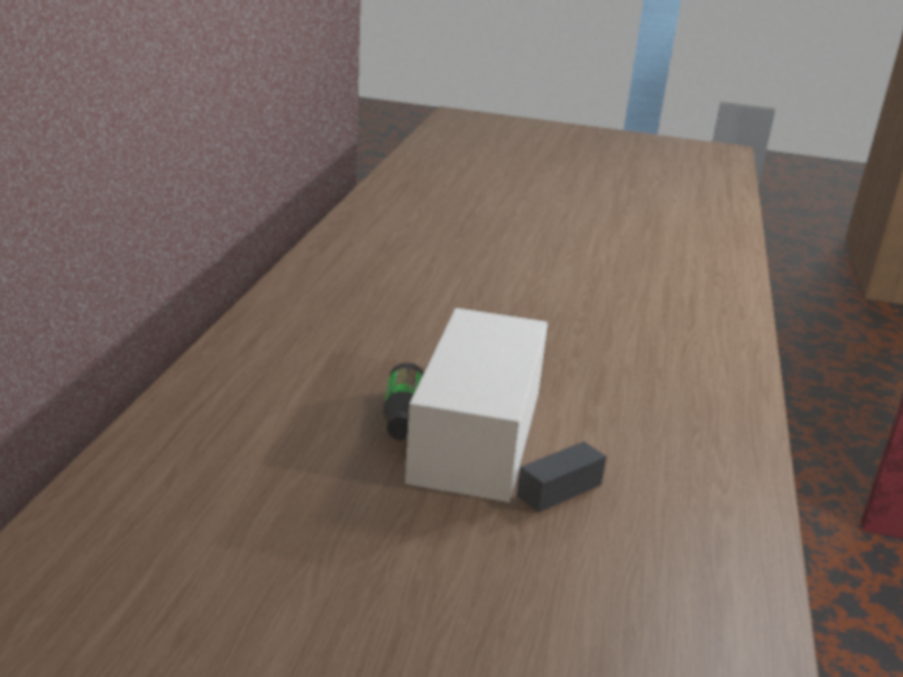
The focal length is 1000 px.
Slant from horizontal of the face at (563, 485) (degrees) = 90°
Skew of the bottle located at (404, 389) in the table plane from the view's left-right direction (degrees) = 88°
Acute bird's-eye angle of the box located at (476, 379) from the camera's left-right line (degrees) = 79°
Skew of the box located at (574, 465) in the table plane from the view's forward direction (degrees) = 50°
